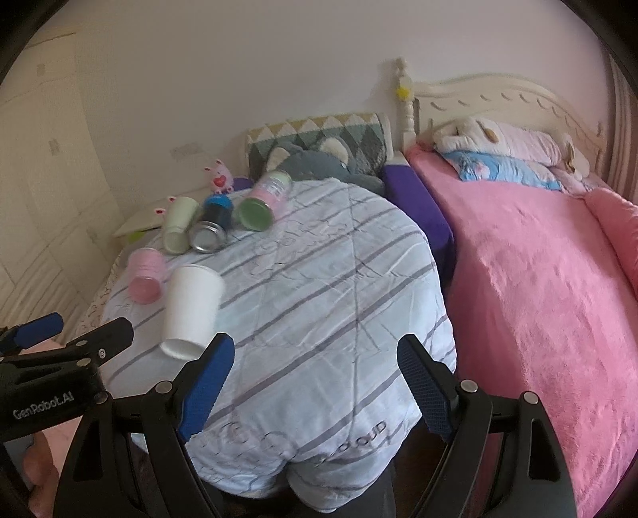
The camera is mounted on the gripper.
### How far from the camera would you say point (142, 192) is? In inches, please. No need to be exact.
approximately 60 in

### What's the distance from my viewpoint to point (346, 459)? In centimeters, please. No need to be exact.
approximately 19 cm

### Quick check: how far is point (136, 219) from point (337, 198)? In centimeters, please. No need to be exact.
approximately 168 cm

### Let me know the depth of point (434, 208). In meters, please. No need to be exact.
approximately 0.66 m

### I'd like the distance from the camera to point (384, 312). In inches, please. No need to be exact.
approximately 10 in

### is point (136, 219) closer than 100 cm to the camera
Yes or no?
no

